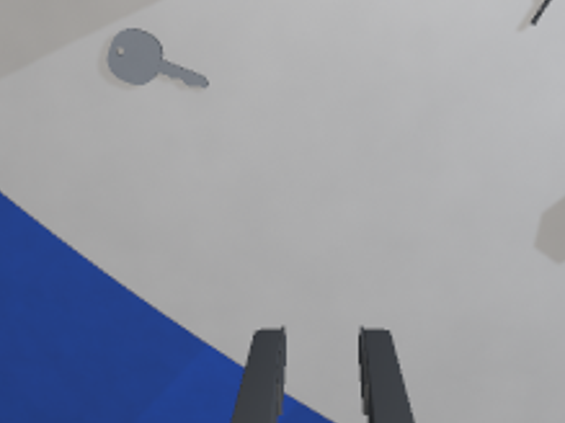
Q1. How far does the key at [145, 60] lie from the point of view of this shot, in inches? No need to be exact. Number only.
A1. 12

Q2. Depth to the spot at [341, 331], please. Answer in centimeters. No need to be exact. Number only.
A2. 36

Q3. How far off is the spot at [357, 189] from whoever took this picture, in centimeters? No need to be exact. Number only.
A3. 32

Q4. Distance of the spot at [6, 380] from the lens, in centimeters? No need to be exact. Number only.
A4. 121

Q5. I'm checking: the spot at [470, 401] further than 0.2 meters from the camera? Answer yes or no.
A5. Yes

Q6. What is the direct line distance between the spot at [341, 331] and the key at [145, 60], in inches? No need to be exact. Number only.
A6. 7

